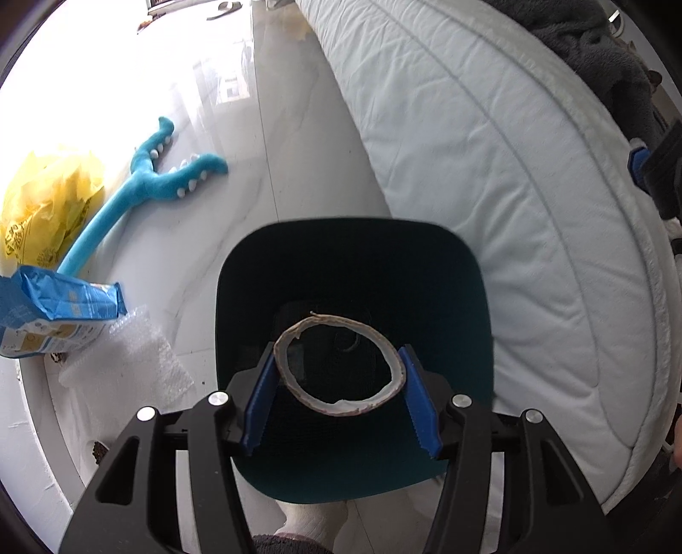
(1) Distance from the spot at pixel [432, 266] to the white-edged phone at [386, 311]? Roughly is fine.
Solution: No white-edged phone in this image
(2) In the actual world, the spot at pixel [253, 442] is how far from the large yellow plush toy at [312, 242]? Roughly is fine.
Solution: No large yellow plush toy in this image
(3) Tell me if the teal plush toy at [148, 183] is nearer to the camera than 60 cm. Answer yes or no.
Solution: Yes
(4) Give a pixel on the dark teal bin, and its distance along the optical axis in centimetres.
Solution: [465, 307], 22 cm
